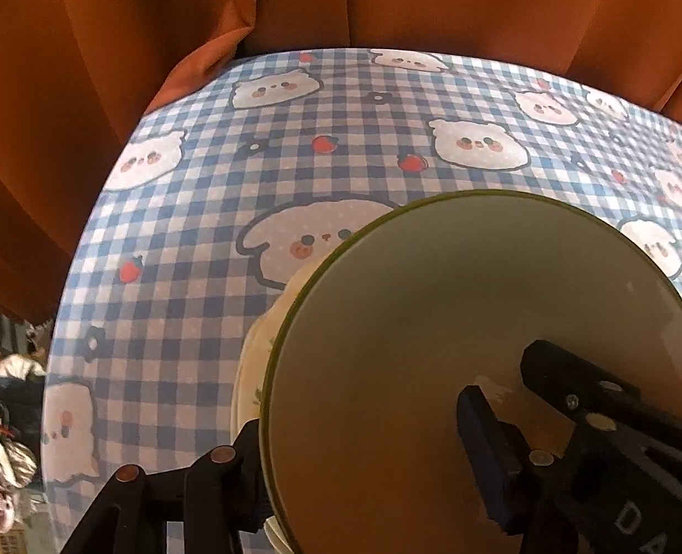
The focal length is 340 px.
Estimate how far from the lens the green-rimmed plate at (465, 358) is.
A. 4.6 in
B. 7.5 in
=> A
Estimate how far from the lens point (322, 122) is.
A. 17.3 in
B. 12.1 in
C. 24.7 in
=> B
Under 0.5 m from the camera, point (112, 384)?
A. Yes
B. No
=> A
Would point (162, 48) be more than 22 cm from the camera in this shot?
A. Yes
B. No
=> A
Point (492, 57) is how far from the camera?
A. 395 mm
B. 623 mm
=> A
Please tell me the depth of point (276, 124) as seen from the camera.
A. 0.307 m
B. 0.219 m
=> A
